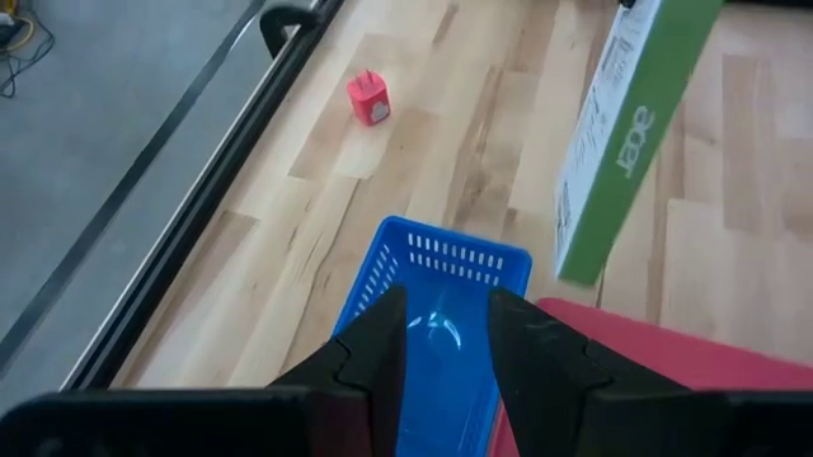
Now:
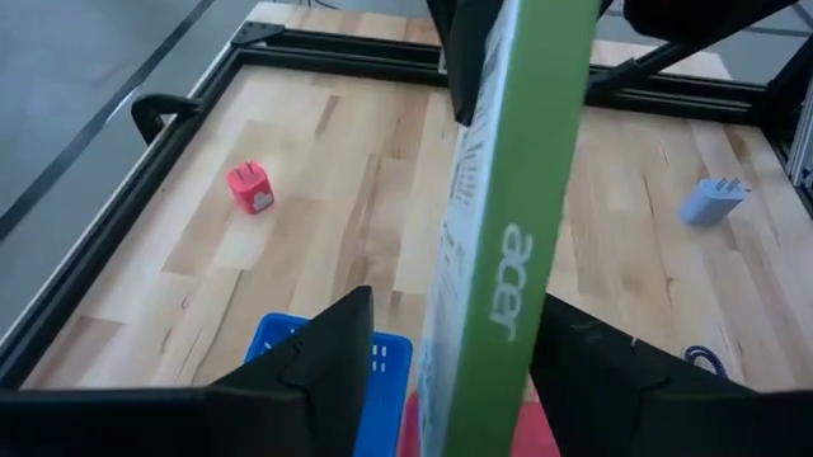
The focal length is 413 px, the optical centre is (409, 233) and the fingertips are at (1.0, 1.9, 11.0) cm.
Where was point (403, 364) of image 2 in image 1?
[519, 276]
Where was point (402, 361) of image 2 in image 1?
[519, 272]
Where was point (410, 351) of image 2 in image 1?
[530, 262]
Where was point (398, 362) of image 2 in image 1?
[514, 274]
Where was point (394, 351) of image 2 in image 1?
[511, 263]
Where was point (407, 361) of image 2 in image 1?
[524, 273]
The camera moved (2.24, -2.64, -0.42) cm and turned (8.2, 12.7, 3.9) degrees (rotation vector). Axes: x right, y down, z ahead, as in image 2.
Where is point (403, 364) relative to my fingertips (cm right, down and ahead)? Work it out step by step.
Match in image 1: (519, 276)
Lens distortion: small
Corrected for the turn = (519, 276) rotated by (-8.2, -12.7, -3.9) degrees = (431, 330)
Parallax in y = 330 - 364 = -34 px
Pixels from centre = 330 - 233 = 97 px
Depth = (focal length * move down - pixels from centre * move ahead) / parallax = (413 * (-2.64) - 97 * (-0.42)) / (-34) = (-1090.32 - (-40.74)) / (-34) = -1049.58 / (-34) = 30.9 cm
Right of the camera = (x - centre x) * depth / focal length = (403 - 409) * 30.9 / 413 = -0.4 cm
Down from the camera = (y - centre y) * depth / focal length = (364 - 233) * 30.9 / 413 = 9.8 cm
From the fingertips = (right, down, depth) - fingertips = (-0.4, 9.8, 30.9) - (1.0, 1.9, 11.0) = (-1.4, 7.9, 19.9) cm
Would closing now pinch that exact spot? no
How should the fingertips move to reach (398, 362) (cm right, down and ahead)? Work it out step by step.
Match in image 1: (514, 274)
Lens distortion: small
Corrected for the turn = (514, 274) rotated by (-8.2, -12.7, -3.9) degrees = (426, 329)
Parallax in y = 329 - 362 = -33 px
Pixels from centre = 329 - 233 = 96 px
Depth = (focal length * move down - pixels from centre * move ahead) / parallax = (413 * (-2.64) - 96 * (-0.42)) / (-33) = (-1090.32 - (-40.32)) / (-33) = -1050 / (-33) = 31.8 cm
Right of the camera = (x - centre x) * depth / focal length = (398 - 409) * 31.8 / 413 = -0.8 cm
Down from the camera = (y - centre y) * depth / focal length = (362 - 233) * 31.8 / 413 = 9.9 cm
From the fingertips = (right, down, depth) - fingertips = (-0.8, 9.9, 31.8) - (1.0, 1.9, 11.0) = (-1.8, 8.0, 20.8) cm
Would closing now pinch that exact spot? no
